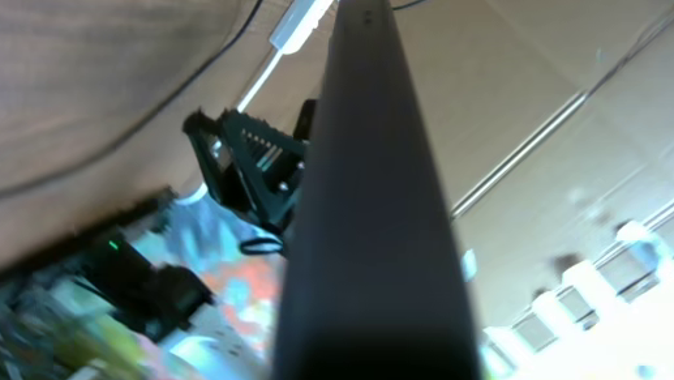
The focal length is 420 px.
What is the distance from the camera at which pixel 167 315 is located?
498mm

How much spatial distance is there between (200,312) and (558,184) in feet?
2.494

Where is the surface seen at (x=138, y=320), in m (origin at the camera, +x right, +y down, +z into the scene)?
(-0.226, 0.149, 0.503)

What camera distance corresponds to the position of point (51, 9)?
26.6 cm

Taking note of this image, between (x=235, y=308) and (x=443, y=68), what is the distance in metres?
0.888

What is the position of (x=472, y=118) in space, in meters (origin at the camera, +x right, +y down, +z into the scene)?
(0.294, -0.155, 0.897)

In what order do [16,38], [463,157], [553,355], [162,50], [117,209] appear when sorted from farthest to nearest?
[553,355] → [463,157] → [117,209] → [162,50] → [16,38]

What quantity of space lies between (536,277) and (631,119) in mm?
406

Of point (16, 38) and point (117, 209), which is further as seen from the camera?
point (117, 209)

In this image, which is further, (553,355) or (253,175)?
(553,355)

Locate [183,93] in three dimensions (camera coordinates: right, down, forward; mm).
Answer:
(-170, -107, 482)

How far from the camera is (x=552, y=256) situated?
37.27 inches

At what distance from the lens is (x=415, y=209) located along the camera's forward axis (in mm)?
53

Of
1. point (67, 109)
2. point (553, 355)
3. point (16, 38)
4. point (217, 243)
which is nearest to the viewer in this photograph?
point (16, 38)

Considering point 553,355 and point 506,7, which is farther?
point 553,355

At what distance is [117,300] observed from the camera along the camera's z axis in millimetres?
514

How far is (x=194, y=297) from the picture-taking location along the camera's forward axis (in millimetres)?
531

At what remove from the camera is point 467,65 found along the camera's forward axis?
34.14 inches

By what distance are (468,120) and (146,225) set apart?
0.653 m

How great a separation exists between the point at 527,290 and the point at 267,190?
2.905 ft

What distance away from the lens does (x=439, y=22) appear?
2.812ft

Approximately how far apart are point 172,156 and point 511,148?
2.213ft

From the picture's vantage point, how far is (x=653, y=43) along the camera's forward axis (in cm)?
75.1
